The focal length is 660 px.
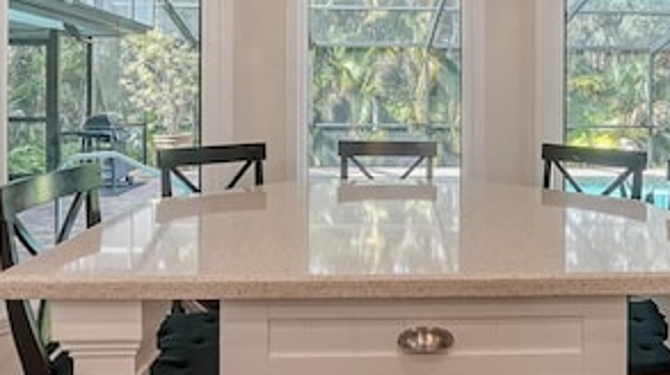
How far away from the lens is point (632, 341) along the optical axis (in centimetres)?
170

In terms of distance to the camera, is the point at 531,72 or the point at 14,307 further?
the point at 531,72

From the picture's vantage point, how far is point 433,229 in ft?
4.99

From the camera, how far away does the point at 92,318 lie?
117cm

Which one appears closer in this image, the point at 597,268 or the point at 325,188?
the point at 597,268

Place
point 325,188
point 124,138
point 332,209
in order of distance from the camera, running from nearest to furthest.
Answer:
point 332,209 < point 325,188 < point 124,138

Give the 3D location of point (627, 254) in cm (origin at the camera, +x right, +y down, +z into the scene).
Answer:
(56, 12, 124)

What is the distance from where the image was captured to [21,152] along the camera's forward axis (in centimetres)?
261

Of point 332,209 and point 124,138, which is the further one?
point 124,138

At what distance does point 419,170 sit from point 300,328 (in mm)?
2361

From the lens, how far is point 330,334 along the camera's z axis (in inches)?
47.4

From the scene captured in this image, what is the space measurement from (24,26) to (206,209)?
1.34m

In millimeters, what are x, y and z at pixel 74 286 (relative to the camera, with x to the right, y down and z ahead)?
(-422, 156, 1137)

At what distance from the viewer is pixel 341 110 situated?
342 centimetres

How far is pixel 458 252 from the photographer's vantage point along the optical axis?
1.29 metres

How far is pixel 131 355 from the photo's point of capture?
1194 millimetres

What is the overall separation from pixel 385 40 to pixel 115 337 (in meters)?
2.50

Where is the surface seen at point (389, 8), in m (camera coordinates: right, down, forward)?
(0.29, -0.94, 3.35)

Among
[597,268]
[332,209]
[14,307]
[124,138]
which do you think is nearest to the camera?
[597,268]

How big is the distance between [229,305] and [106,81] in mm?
1983

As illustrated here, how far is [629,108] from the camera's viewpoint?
3026 mm

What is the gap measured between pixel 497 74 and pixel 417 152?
2.83ft

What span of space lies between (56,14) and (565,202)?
211 centimetres
